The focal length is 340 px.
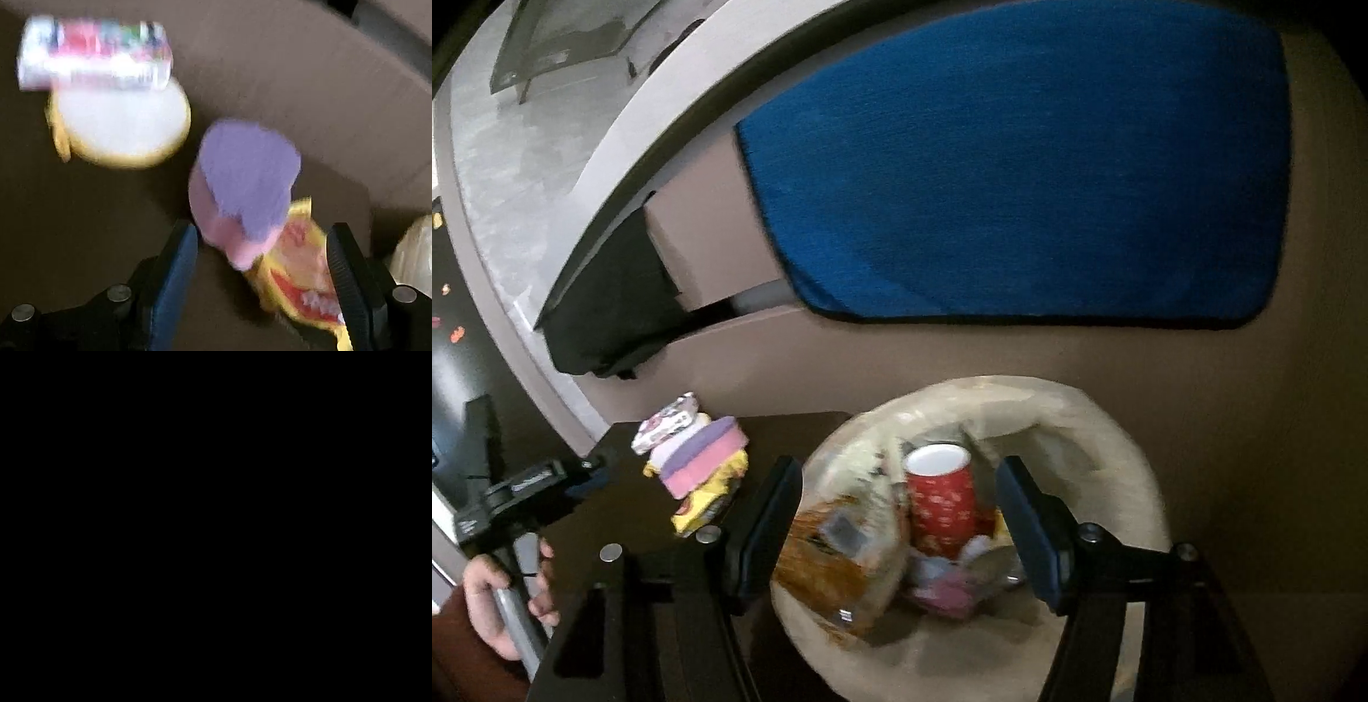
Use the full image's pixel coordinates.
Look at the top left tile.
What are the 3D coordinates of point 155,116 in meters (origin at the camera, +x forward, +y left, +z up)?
(0.230, 0.042, 0.040)

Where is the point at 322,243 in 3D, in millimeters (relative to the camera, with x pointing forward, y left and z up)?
(206, -68, -45)

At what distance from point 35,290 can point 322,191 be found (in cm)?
23.2

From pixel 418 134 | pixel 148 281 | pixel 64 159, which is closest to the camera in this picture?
pixel 148 281

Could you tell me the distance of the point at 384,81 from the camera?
0.760ft

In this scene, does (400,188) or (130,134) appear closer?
(130,134)

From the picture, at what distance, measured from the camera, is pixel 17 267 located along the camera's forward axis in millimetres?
151

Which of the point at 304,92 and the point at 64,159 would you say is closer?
the point at 64,159

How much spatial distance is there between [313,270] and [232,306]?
0.172 feet

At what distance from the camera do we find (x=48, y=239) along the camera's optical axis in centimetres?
16.8

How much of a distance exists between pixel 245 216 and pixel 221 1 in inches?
6.33

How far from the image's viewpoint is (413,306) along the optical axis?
0.07m

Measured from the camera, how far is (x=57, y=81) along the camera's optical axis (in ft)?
0.67

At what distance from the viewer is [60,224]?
0.17 metres

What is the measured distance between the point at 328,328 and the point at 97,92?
205mm

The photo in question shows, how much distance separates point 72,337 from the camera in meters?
0.07

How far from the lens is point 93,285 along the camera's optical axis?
0.17 metres
